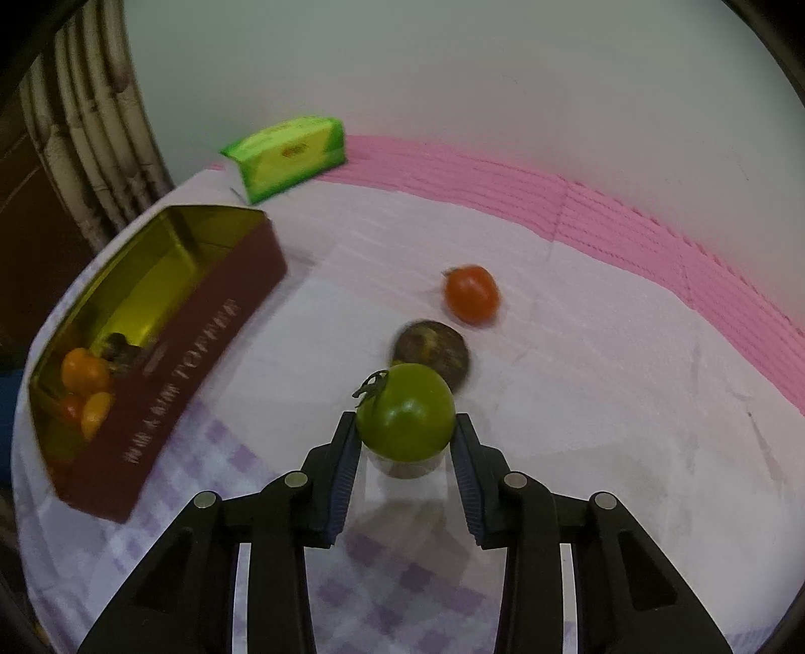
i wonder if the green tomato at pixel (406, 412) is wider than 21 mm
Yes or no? Yes
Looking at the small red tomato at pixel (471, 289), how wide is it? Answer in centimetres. Best guess: 3.1 cm.
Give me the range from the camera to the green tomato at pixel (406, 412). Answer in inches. Depth: 3.9 in.
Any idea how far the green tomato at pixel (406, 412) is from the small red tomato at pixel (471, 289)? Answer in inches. About 3.7 in apart.
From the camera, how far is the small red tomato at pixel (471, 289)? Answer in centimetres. 16.8 cm or so.
